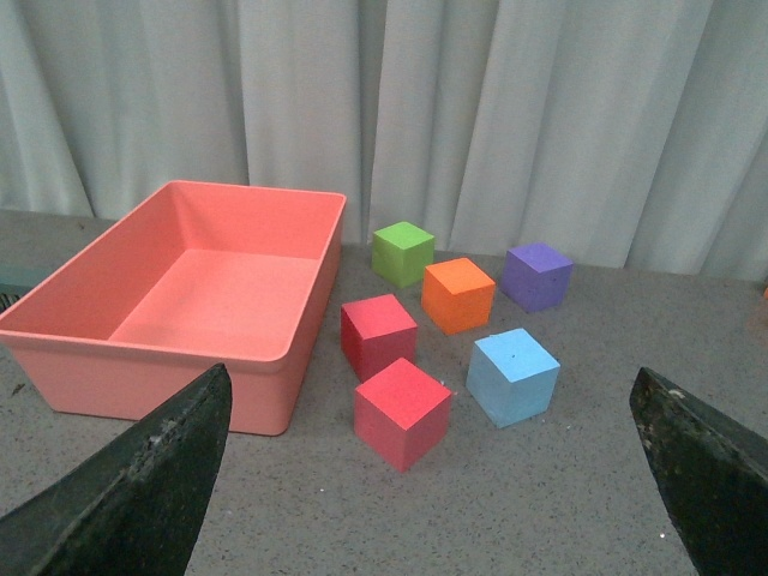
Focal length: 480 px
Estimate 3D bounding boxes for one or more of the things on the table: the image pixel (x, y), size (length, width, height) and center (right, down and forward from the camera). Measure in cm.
- red cube: [402, 412]; [6.1, 6.0, 5.9]; [1.6, 11.4, 41.1] cm
- light blue cube: [513, 377]; [6.1, 5.9, 6.2]; [12.0, 9.0, 45.7] cm

